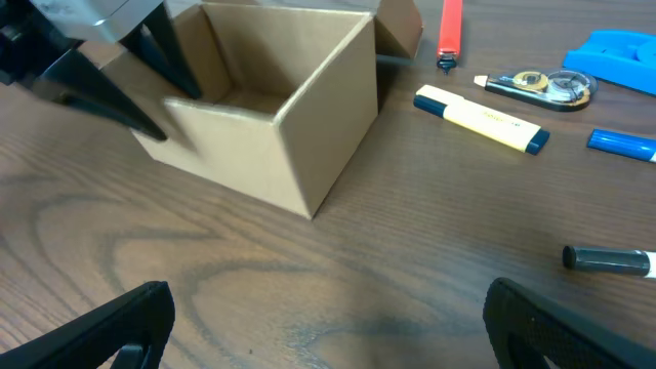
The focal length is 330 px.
Input: Suppose the image is cut down the middle and the two halves trade places. Would the marker at pixel (584,259) then sit in the right-hand half?
Output: No
Input: Sliding a ruler held flat across the picture from its bottom edge upward, which of the marker at pixel (584,259) or the yellow highlighter at pixel (523,134) does the ruler reach first?
Output: The marker
